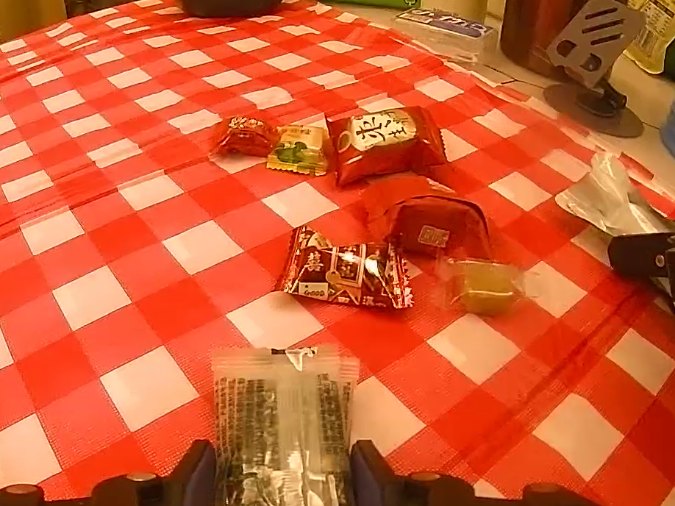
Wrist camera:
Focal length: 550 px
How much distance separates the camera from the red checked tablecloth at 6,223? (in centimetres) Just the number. 26.4
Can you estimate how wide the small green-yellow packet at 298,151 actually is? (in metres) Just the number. 0.031
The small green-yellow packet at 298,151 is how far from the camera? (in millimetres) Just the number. 288
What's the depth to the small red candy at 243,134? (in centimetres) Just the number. 29.2
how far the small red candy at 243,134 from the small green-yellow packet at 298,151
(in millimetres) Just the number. 32
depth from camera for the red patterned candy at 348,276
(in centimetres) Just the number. 21.8
